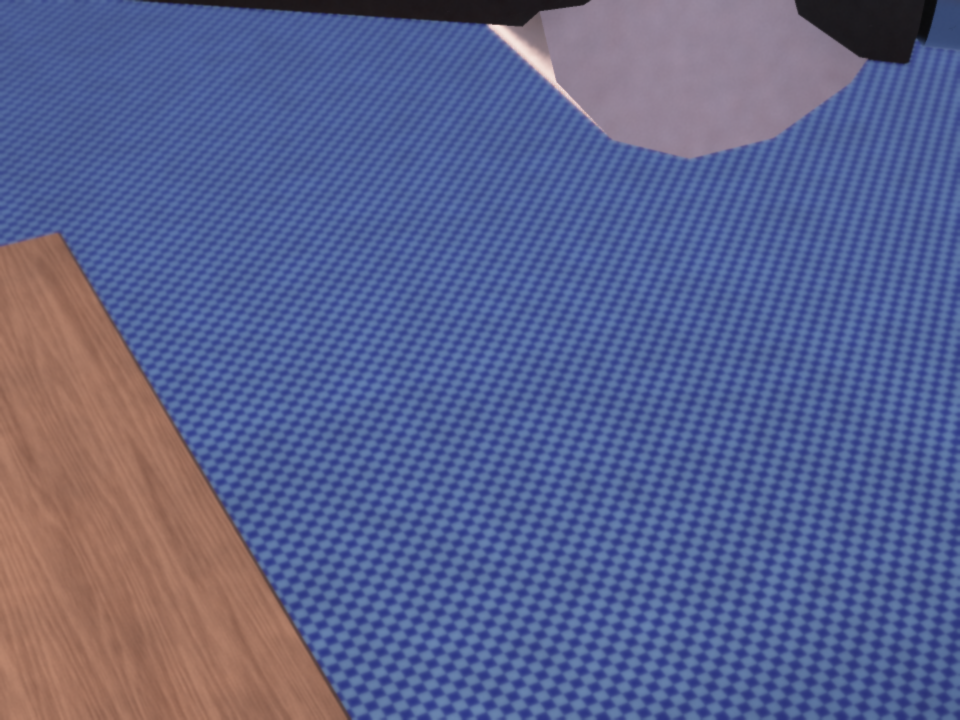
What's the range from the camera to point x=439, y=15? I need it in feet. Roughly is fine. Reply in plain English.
The camera is 1 foot from point x=439, y=15.
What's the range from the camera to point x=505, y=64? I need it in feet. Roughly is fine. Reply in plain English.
The camera is 10 feet from point x=505, y=64.
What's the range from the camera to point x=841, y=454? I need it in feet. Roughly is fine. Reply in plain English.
The camera is 7 feet from point x=841, y=454.
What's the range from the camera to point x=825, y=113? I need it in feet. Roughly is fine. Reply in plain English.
The camera is 10 feet from point x=825, y=113.
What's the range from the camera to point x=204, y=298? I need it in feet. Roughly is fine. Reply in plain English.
The camera is 8 feet from point x=204, y=298.
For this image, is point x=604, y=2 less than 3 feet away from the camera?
Yep.
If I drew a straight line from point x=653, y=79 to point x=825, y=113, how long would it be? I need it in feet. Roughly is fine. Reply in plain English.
They're about 9 feet apart.
